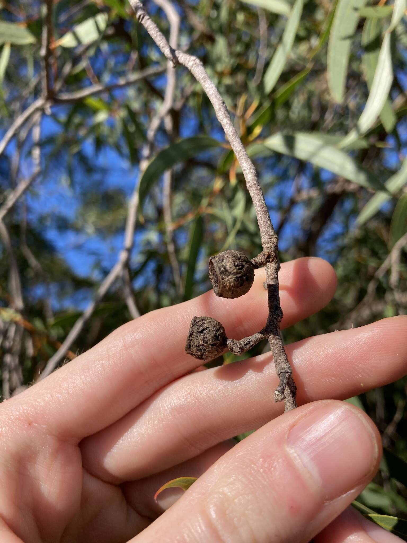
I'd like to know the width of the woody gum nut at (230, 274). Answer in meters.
0.012 m

